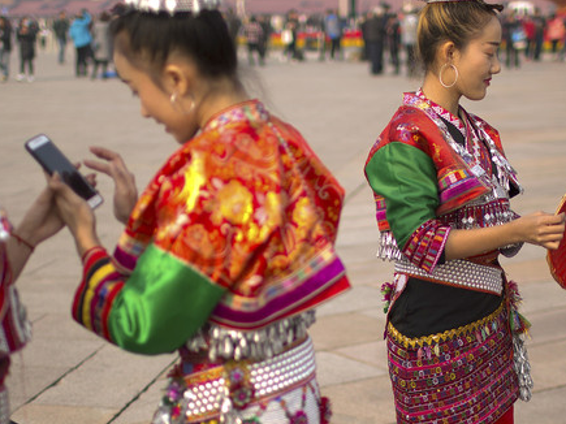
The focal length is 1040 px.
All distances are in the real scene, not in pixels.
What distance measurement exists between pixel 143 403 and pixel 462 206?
2451mm

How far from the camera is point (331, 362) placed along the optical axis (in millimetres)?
5392

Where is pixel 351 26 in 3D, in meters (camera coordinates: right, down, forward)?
(2.81, -7.50, 42.94)

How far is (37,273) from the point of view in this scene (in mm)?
7050

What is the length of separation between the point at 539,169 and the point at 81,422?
7338 millimetres

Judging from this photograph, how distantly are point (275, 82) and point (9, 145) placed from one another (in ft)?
37.1

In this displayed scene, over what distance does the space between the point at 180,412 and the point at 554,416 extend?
3.10m

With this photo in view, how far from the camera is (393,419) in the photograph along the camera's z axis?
14.8ft

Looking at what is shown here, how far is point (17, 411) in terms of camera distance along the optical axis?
4.60 meters

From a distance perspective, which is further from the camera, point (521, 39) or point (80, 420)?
point (521, 39)

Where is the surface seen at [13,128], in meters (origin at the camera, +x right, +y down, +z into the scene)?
(-3.86, -1.19, 15.13)

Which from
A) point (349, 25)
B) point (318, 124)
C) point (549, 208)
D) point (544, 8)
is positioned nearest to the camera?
point (549, 208)

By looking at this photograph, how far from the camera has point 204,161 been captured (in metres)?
1.78

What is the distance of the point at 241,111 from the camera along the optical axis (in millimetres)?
1878

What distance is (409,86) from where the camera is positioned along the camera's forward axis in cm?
1992

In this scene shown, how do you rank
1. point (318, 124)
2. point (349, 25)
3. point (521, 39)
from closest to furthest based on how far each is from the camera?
point (318, 124), point (521, 39), point (349, 25)

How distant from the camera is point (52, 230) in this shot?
186 cm

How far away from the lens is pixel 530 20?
34.2 m

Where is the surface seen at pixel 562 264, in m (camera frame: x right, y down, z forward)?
(0.78, 0.15, 2.88)

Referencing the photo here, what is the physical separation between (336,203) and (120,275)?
0.44 meters

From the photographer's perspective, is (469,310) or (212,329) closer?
(212,329)

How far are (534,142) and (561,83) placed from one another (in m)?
9.78

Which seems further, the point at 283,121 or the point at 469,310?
the point at 469,310
